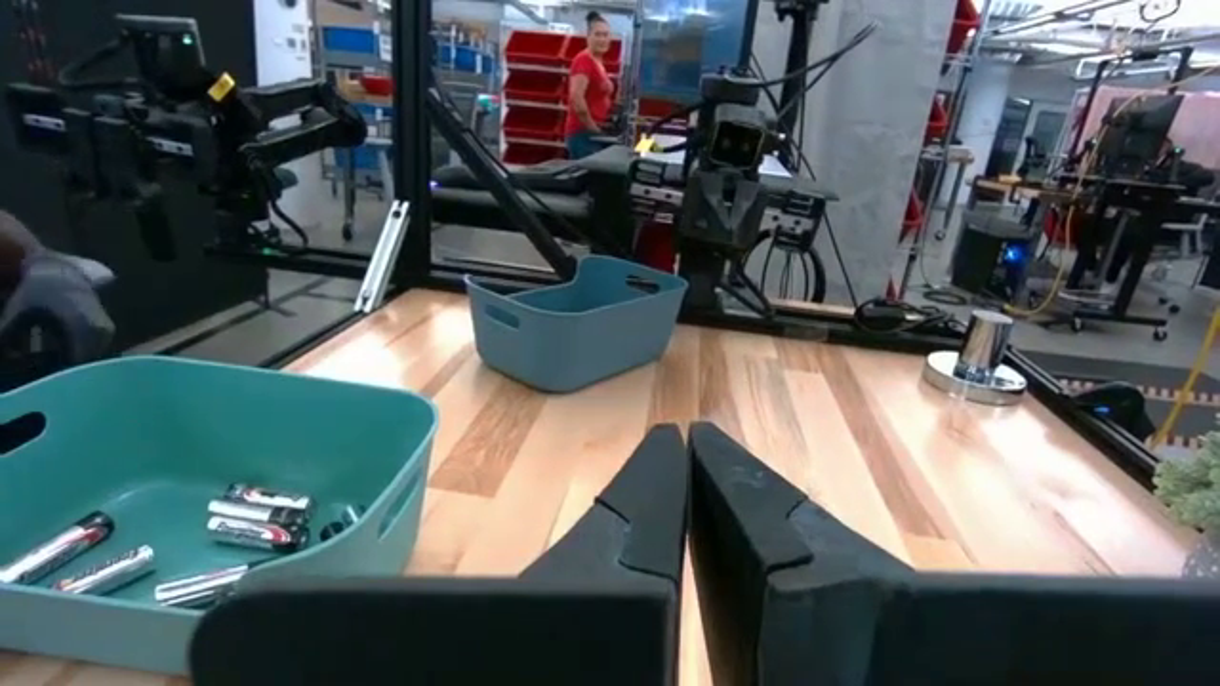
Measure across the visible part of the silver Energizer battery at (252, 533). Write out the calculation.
True size ≈ 5.2 cm
Endpoints: (208, 528), (306, 541)
Size in the image = sqrt((306 - 208)^2 + (541 - 528)^2) = 99 px
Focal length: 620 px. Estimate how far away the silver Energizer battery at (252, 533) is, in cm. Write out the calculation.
Distance = focal length * true size / size in the image = 620 * 5.2 / 99 = 32.6 cm
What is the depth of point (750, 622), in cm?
6.4
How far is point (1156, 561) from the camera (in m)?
0.40
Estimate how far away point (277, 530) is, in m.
0.33
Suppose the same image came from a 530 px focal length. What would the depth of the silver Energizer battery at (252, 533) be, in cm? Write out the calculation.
Distance = focal length * true size / size in the image = 530 * 5.2 / 99 = 27.8 cm
